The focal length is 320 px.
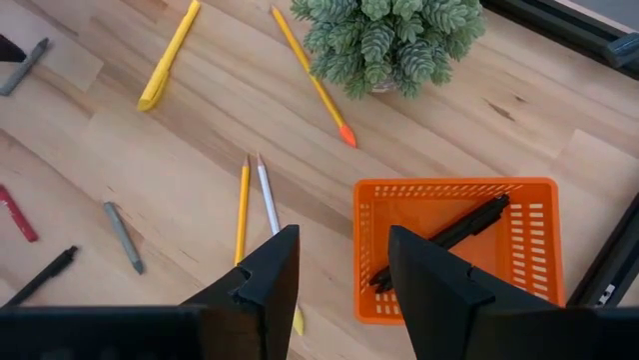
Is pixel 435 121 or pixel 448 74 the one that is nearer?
pixel 448 74

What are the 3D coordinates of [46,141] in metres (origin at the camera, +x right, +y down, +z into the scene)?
(-0.319, -0.048, 0.379)

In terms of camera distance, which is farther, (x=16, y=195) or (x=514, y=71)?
(x=16, y=195)

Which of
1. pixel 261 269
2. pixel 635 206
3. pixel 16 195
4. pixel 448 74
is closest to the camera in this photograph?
pixel 261 269

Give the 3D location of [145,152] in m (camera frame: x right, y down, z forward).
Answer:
(-0.190, -0.033, 0.358)

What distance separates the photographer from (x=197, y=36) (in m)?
0.362

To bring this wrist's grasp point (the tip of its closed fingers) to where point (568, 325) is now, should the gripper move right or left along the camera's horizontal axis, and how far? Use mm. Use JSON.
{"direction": "right", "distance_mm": 22}

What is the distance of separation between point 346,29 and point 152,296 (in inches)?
12.63

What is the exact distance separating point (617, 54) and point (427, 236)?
22.2 cm

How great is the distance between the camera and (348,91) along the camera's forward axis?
0.254 metres

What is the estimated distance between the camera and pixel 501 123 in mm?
305

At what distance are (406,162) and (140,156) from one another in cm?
28.7

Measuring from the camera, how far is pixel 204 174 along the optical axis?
1.132 feet

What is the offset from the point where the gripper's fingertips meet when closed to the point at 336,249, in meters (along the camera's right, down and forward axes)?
(0.009, 0.047, 0.208)

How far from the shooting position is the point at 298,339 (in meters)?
0.314

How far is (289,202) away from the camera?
32.9 cm

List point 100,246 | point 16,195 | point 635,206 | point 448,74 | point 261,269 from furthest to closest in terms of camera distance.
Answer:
point 16,195 → point 100,246 → point 635,206 → point 448,74 → point 261,269

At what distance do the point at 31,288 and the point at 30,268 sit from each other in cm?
2.3

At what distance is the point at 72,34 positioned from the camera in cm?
38.7

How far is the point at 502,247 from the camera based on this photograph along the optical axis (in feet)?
0.969

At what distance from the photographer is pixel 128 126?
0.364 m

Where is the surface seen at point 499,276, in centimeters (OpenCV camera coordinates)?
(16.6, 8.6, 29.3)

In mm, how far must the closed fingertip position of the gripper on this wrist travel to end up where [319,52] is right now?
181

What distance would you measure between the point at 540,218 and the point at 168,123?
1.212 ft

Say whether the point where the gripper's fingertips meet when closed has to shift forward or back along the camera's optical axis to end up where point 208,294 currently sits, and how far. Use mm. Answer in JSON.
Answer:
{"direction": "back", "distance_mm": 47}

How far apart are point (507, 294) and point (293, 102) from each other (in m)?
0.301

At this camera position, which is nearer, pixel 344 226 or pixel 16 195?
pixel 344 226
